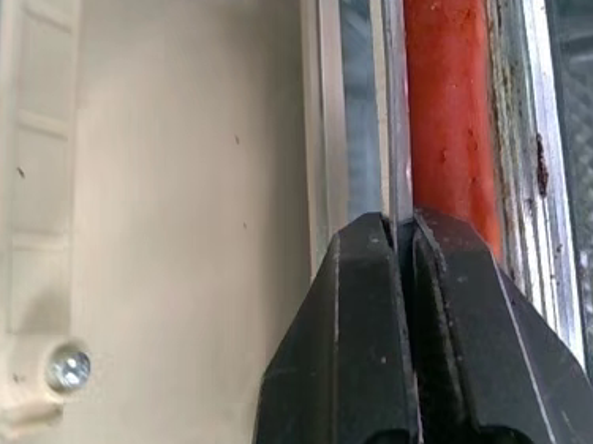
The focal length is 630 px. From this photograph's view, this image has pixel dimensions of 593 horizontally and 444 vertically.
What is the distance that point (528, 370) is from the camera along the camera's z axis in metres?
0.06

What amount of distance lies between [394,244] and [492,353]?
0.079ft

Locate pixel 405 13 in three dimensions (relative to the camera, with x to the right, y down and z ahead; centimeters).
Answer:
(1.9, -3.6, 10.3)

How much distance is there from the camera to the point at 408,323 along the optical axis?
3.25 inches

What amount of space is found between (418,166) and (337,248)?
25 millimetres

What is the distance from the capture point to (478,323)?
65 mm

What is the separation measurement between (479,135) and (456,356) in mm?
49

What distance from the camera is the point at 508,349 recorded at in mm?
62

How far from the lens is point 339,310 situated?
0.07 metres

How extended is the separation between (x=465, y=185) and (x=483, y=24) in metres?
0.03

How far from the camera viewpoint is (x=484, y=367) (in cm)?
6.1

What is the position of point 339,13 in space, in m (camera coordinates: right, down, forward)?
(0.018, -0.088, 0.257)

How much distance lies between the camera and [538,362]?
6.1cm

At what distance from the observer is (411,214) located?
0.303ft

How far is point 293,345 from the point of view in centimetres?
6.9

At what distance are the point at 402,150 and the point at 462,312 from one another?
0.04 metres

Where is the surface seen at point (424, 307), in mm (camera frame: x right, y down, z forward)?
(15, 10, 75)

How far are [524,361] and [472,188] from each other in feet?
0.14
